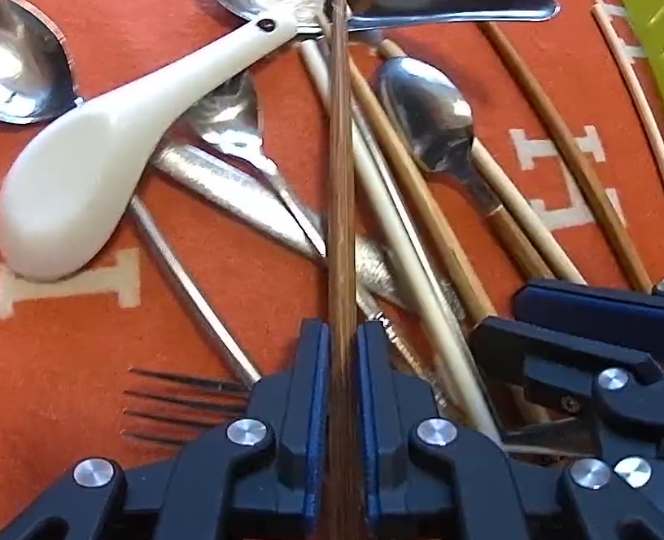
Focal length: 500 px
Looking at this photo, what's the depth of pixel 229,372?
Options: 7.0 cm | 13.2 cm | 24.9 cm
13.2 cm
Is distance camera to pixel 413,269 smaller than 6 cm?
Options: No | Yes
No
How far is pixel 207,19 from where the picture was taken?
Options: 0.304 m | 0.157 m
0.157 m
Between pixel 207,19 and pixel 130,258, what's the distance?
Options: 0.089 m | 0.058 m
0.089 m
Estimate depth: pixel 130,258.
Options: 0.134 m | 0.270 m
0.134 m
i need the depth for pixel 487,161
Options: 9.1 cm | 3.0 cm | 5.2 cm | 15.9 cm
15.9 cm
